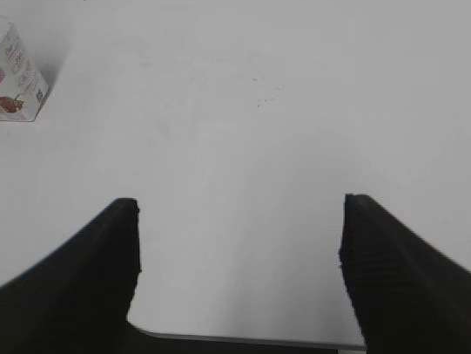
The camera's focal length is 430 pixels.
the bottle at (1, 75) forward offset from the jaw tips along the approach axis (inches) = 11.5
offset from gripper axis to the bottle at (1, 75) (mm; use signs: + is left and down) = 216, 38
